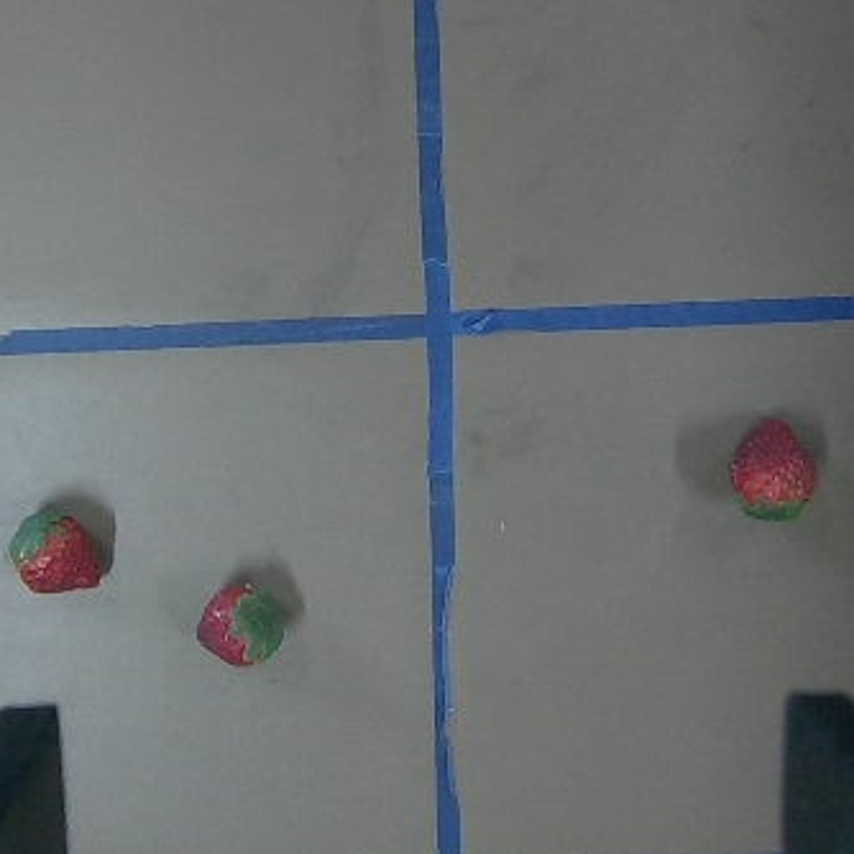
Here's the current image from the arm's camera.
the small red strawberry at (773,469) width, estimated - 32 millimetres.
